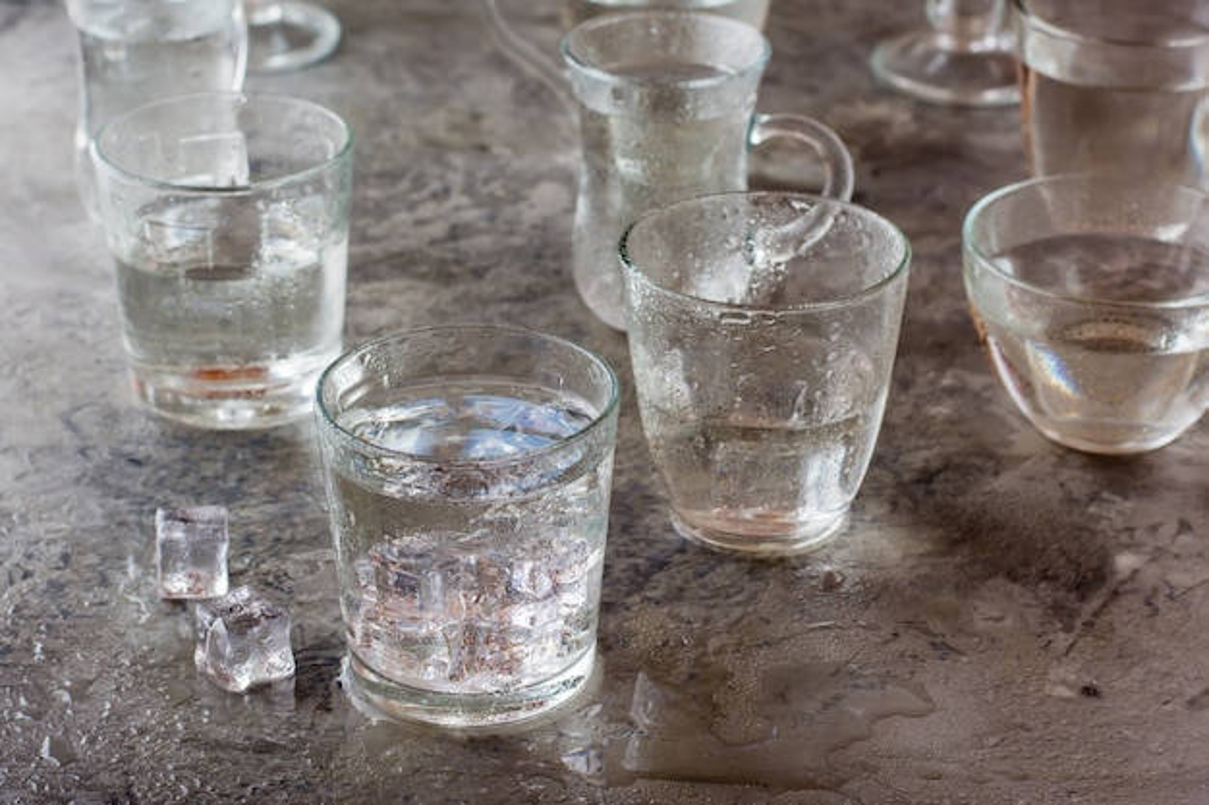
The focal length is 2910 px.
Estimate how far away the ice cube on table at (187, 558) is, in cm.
86.7
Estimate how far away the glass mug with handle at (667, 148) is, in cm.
99.7
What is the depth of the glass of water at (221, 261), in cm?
94.8
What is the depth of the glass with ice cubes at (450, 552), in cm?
80.0
